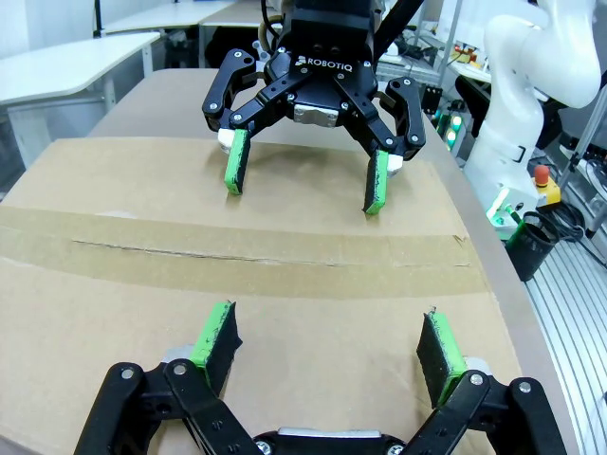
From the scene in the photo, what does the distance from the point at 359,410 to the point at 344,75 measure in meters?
0.202

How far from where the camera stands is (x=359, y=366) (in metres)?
0.140

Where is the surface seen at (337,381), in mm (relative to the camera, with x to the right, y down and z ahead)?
(11, 57, 133)

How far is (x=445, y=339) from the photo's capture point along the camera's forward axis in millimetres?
114

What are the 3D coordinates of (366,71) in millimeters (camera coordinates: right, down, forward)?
(39, -121, 216)

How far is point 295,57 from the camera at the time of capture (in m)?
0.214

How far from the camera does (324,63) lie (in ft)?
0.693

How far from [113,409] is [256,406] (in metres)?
0.062

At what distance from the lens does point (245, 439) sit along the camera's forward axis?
0.066m

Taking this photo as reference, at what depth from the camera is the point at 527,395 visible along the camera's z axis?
0.255ft

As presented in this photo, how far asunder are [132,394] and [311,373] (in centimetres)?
7.6

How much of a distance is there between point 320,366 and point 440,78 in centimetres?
197.3

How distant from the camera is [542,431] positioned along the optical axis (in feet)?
0.208

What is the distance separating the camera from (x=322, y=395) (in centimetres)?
12.7

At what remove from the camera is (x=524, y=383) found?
8.4 cm

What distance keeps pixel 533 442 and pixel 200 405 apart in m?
0.084

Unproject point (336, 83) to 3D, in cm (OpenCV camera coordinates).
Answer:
(1.7, -10.7, 21.1)
